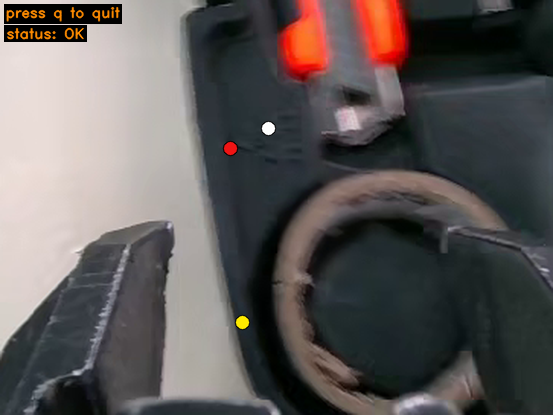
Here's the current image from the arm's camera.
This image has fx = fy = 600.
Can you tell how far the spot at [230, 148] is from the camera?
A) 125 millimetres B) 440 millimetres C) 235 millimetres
A
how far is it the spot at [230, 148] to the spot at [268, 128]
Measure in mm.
9 millimetres
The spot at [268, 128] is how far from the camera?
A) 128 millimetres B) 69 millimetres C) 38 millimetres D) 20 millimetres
A
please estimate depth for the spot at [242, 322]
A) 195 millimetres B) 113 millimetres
B
